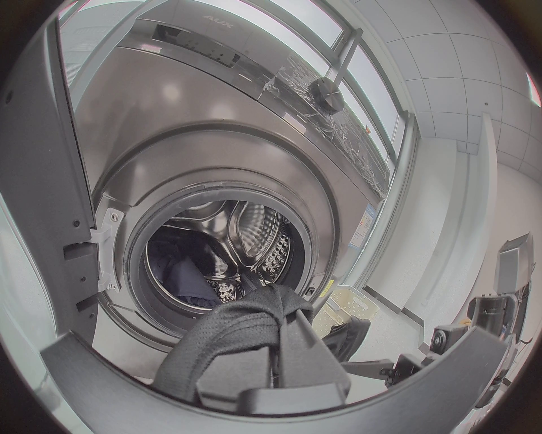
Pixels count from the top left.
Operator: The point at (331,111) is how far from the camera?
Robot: approximately 18.5 centimetres
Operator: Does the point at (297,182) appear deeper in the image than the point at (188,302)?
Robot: nope
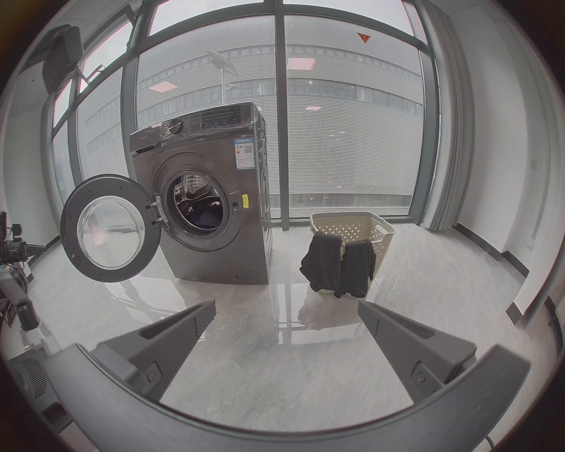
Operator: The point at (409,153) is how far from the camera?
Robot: approximately 117.8 centimetres
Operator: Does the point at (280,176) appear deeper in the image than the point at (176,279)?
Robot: yep
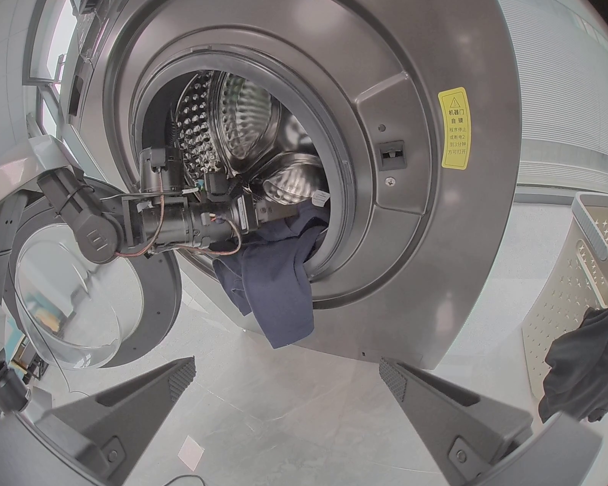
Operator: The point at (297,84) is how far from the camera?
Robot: approximately 12.4 centimetres
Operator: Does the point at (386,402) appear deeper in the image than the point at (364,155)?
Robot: yep
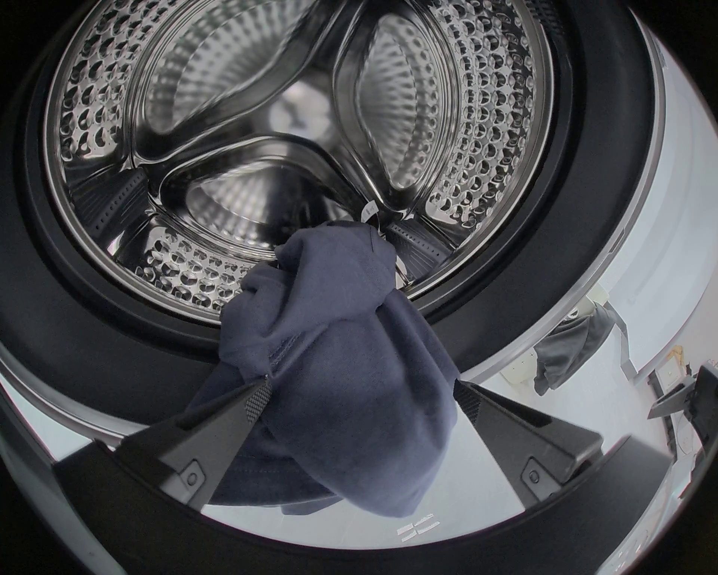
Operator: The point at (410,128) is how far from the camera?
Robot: approximately 25.8 centimetres
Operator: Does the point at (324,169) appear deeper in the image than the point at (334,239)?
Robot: yep
